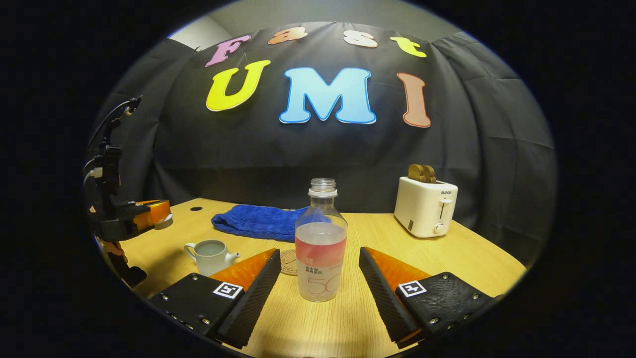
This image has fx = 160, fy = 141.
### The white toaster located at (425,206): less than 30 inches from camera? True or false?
True.

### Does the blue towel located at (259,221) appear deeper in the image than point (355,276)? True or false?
True.

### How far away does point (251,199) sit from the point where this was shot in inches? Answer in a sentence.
It's 24.7 inches away.

